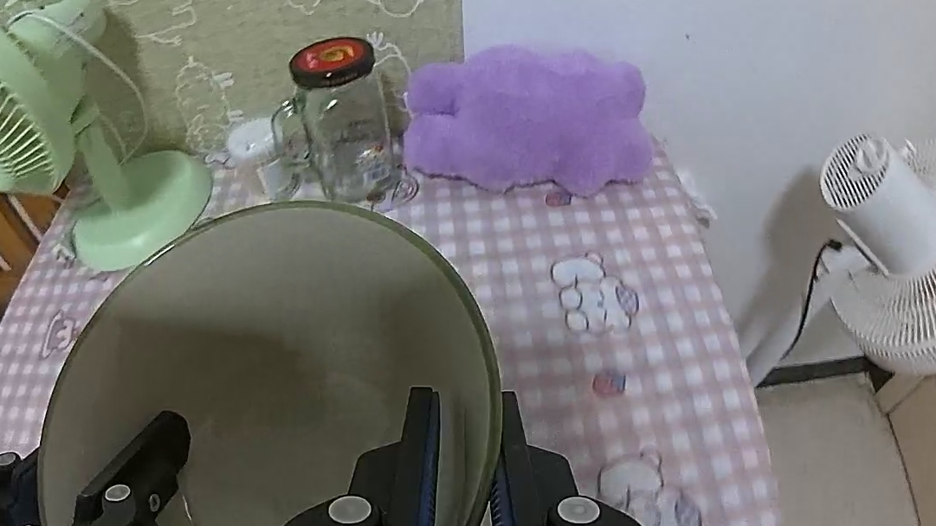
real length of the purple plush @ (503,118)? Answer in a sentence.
In real life, the purple plush @ (503,118) is about 21.5 cm long.
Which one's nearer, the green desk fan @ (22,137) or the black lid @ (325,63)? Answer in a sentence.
Comparing how far the green desk fan @ (22,137) and the black lid @ (325,63) are from the camera, the nearer is the green desk fan.
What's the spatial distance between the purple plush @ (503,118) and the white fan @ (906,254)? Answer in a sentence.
The distance of the purple plush @ (503,118) from the white fan @ (906,254) is about 45.3 cm.
